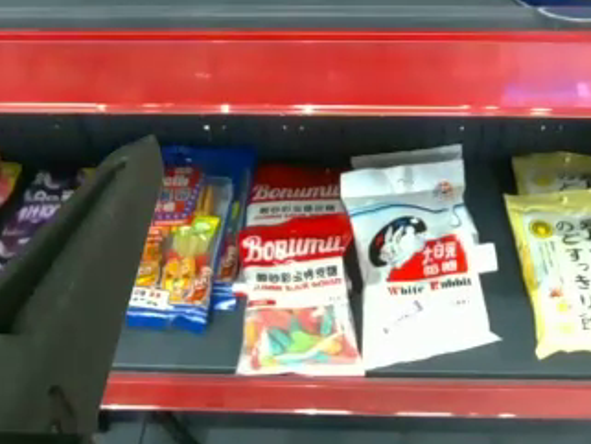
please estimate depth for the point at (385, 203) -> 0.663 m
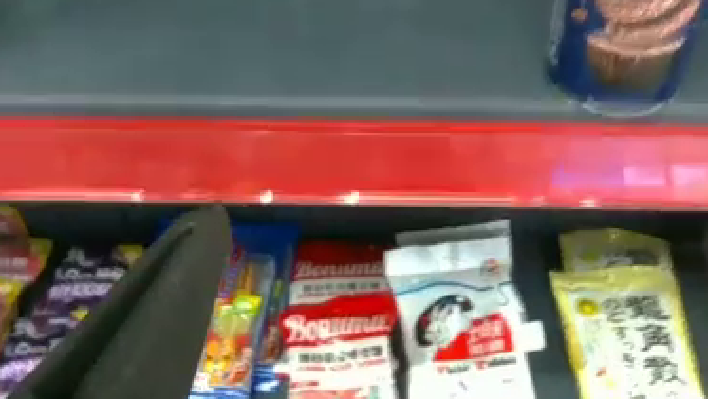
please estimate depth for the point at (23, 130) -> 0.307 m
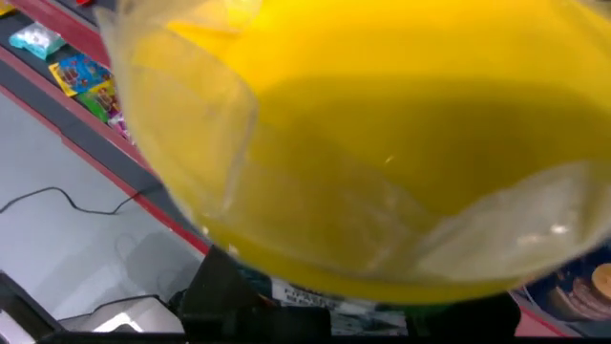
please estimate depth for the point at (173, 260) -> 1.166 m
